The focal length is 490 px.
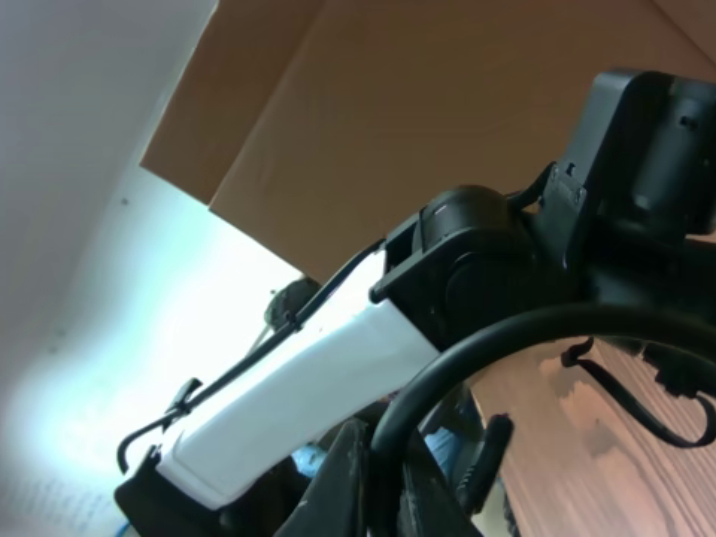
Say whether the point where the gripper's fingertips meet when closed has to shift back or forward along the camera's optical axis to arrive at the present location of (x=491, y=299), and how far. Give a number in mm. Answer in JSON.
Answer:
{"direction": "forward", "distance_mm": 116}

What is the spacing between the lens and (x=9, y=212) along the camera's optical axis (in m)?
2.29

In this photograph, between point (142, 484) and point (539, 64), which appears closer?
point (142, 484)

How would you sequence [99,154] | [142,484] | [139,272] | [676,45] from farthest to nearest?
[139,272], [99,154], [676,45], [142,484]

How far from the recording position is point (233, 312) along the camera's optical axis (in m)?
2.44

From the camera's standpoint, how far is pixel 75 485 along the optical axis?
293.9cm

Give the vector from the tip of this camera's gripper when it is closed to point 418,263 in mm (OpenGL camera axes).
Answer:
(22, 37, -117)

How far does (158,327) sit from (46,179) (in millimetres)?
839

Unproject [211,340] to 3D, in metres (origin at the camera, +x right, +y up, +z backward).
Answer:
(-0.744, -0.369, -2.506)

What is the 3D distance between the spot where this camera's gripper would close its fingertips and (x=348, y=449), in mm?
18

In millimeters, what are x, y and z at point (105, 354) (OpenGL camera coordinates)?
(-1310, -446, -2574)

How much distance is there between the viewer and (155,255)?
2339 mm

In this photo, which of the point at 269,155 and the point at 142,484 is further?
the point at 269,155

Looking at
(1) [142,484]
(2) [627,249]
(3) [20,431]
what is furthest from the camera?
(3) [20,431]

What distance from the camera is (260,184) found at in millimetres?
838

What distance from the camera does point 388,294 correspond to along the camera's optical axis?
0.718 feet

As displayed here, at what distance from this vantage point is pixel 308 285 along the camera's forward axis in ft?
4.51

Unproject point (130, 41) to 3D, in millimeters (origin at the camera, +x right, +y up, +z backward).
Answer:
(-906, 910, -1966)

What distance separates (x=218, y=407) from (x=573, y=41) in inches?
29.38

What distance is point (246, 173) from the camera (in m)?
0.83

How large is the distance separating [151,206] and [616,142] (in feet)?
7.56

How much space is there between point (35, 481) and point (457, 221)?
3574 mm

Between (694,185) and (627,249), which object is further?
(627,249)

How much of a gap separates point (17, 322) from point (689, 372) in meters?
2.99

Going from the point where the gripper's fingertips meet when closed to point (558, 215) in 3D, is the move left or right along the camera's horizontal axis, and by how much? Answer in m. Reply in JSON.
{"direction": "right", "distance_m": 0.089}

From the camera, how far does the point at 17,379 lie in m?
2.66

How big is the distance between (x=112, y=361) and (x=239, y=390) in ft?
8.73
